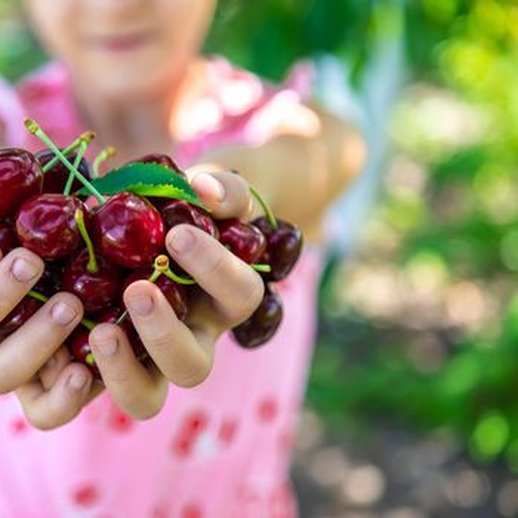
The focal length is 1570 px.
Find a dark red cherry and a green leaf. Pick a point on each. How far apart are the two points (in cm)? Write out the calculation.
Dark red cherry: pixel (128, 230), depth ≈ 50.4 cm
Green leaf: pixel (147, 184), depth ≈ 51.8 cm
Offset across the image ≈ 1.7 cm
Depth offset = 51.8 − 50.4 = 1.4 cm
Distance = √(offset across the image² + depth offset²) = √(1.7² + 1.4²) = 2.2 cm
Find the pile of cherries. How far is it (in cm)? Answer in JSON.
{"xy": [101, 239], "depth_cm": 51.4}
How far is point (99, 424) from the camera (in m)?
0.72
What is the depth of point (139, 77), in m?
0.71
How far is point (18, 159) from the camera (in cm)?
52.3
